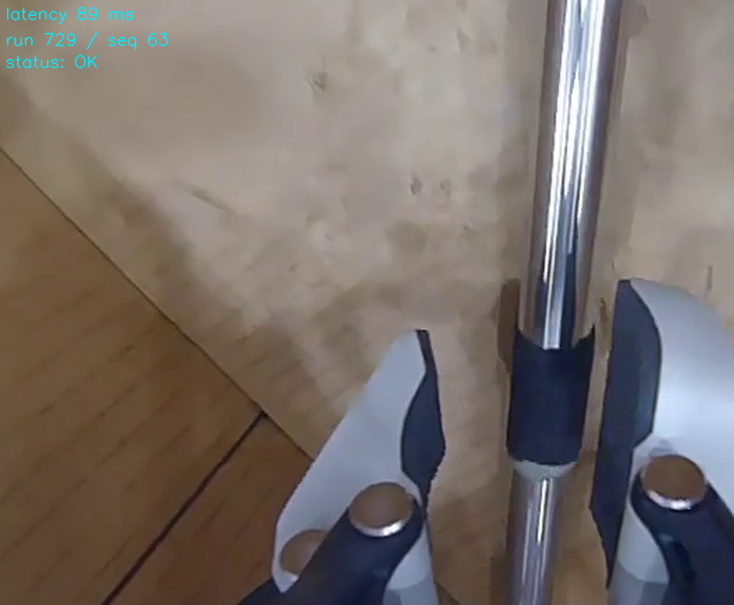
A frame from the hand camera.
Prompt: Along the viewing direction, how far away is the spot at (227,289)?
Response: About 18.7 cm.

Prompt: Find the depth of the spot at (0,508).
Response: About 14.6 cm.

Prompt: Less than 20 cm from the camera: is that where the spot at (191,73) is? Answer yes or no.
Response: Yes.

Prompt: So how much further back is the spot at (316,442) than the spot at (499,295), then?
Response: About 3.7 cm.

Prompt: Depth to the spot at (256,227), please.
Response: About 17.6 cm.

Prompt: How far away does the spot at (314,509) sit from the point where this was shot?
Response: About 9.6 cm.

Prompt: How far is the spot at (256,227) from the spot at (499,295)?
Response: About 6.1 cm.

